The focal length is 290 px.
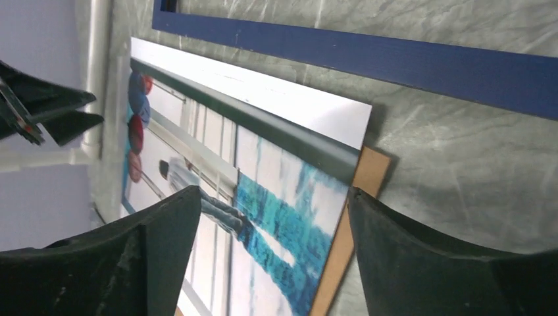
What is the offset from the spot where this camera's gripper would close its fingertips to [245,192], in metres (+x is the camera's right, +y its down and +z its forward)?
(-0.028, 0.012, 0.099)

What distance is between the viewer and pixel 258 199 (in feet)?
0.776

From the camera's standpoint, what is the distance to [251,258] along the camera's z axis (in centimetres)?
24.8

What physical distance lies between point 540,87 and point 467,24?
1.88 inches

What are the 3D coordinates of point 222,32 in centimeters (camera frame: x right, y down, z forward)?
(-5.1, -10.3, 23.5)

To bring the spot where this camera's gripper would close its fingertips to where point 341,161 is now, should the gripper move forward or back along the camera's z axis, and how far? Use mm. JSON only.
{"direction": "forward", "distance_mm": 30}

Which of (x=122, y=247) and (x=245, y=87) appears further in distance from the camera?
(x=245, y=87)

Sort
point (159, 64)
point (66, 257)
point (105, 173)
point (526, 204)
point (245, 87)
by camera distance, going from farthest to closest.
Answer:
1. point (105, 173)
2. point (159, 64)
3. point (245, 87)
4. point (526, 204)
5. point (66, 257)

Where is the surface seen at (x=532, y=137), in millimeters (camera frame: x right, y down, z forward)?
(105, -8, 119)

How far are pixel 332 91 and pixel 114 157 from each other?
472 millimetres

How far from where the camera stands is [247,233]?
0.250 m

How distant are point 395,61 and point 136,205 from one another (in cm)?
43.8

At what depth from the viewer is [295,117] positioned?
8.04 inches

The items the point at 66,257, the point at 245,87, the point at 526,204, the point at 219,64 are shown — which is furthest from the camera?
the point at 219,64

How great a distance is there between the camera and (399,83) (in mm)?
138

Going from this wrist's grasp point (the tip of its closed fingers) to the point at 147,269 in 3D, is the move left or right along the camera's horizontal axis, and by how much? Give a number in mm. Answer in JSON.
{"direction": "left", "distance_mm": 39}

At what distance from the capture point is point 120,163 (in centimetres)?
49.0

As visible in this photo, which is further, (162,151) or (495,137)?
(162,151)

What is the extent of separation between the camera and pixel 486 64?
114 millimetres

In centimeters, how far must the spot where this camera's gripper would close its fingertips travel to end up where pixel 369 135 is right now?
6.8

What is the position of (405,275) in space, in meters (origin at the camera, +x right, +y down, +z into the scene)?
(0.034, 0.033, 0.080)

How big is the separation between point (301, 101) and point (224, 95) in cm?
9.3

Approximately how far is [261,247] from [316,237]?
6.2 cm

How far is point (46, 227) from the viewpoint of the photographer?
0.632 meters

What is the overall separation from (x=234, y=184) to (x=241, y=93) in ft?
0.266

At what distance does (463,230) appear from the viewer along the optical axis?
0.454 ft

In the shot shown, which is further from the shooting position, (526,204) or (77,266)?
(526,204)
